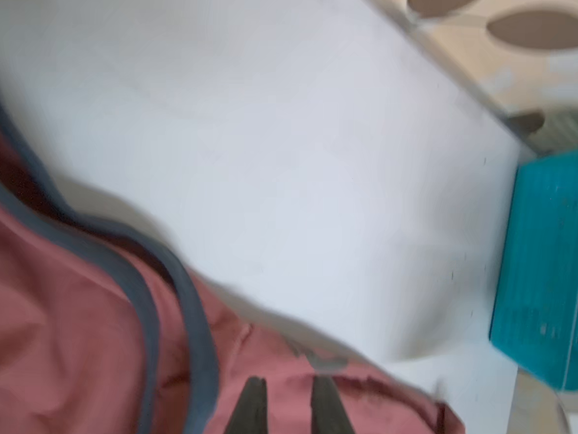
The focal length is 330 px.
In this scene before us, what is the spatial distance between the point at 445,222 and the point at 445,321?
0.13 meters

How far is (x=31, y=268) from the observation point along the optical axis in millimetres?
166

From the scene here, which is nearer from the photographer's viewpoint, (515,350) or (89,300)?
(89,300)

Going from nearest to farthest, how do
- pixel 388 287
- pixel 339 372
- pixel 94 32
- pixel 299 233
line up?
pixel 94 32 < pixel 299 233 < pixel 339 372 < pixel 388 287

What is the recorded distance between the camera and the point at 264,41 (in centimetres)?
22.9

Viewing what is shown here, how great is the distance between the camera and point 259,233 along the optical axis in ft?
0.81

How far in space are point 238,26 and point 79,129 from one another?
0.12m

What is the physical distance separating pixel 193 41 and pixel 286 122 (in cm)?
8.2

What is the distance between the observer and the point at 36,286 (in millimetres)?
168

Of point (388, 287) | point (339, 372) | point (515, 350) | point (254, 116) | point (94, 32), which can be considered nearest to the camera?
point (94, 32)

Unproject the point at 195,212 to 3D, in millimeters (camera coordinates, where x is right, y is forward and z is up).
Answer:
(-62, 216, 3)

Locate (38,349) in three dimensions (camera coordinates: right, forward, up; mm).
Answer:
(-128, 170, -63)

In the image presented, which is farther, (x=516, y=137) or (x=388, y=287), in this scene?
(x=516, y=137)

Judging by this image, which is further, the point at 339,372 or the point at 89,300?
the point at 339,372

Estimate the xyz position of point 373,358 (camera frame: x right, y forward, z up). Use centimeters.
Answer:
(9.0, 35.1, -14.0)

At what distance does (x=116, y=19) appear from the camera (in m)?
0.17

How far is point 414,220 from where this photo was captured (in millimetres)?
365

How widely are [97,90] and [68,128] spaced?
0.079ft

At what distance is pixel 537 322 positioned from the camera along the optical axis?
0.46m

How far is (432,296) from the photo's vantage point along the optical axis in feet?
1.34

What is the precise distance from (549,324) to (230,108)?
1.618 feet

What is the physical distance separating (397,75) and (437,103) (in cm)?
7.8

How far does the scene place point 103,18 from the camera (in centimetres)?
17.1
